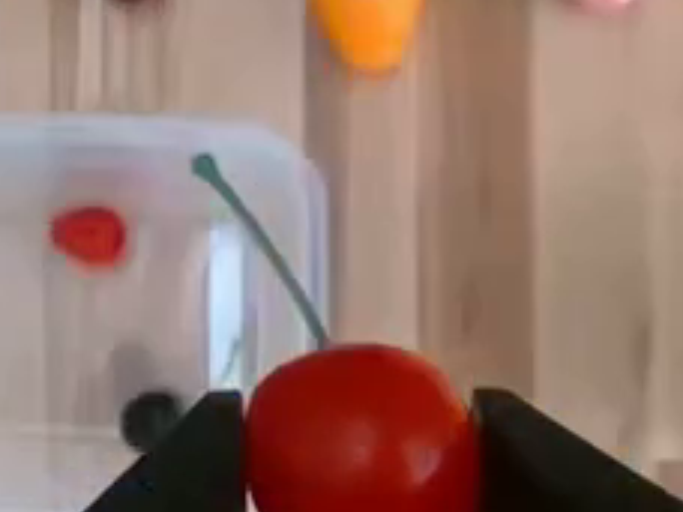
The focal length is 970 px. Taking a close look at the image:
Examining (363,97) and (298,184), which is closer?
(298,184)

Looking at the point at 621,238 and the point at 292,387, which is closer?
the point at 292,387

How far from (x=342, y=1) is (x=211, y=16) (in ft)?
0.186

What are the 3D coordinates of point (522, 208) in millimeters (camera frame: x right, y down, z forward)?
(69, -18, 379)

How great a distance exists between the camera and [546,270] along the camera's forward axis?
1.239 feet

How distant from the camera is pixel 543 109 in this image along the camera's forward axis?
0.383 metres

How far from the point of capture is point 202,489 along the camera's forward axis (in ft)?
0.260

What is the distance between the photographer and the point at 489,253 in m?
0.377

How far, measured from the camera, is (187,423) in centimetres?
9.6

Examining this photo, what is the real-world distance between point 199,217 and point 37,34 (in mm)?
98

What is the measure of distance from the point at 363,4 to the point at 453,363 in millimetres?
137

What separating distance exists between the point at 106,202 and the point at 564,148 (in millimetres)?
176

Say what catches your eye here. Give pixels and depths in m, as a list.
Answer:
- red cherry (354, 465): 0.092 m

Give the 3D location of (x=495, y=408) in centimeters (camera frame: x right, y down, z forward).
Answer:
(1.6, 1.6, 10.1)

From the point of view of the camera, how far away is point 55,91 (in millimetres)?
375

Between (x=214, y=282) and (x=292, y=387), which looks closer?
(x=292, y=387)

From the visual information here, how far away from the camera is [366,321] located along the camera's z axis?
1.220 ft

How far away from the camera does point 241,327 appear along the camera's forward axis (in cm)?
36.8
